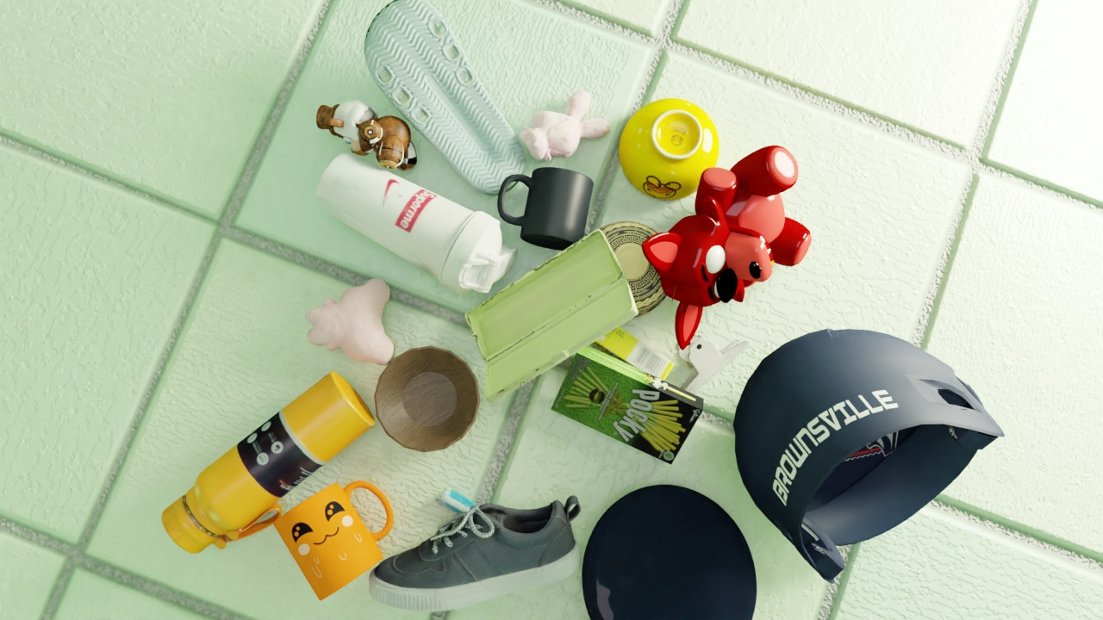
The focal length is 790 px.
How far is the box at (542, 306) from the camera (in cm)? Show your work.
Edges: (481, 356), (621, 269)
Real size ≈ 17.7 cm
Apparent size = √((621 − 481)² + (356 − 269)²) = 165 px
Depth = focal length × real size / apparent size = 790 × 17.7 / 165 = 84.7 cm
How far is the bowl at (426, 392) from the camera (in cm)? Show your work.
Edges: (426, 346), (426, 451)
Real size ≈ 11.9 cm
Apparent size = 451 − 346 = 105 px
Depth = focal length × real size / apparent size = 790 × 11.9 / 105 = 89.5 cm
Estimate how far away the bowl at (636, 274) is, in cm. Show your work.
Edges: (618, 221), (656, 307)
Real size ≈ 10.6 cm
Apparent size = √((656 − 618)² + (307 − 221)²) = 94 px
Depth = focal length × real size / apparent size = 790 × 10.6 / 94 = 89.1 cm
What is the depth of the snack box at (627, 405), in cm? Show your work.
Edges: (565, 375), (689, 433)
Real size ≈ 15.1 cm
Apparent size = √((689 − 565)² + (433 − 375)²) = 137 px
Depth = focal length × real size / apparent size = 790 × 15.1 / 137 = 87.1 cm
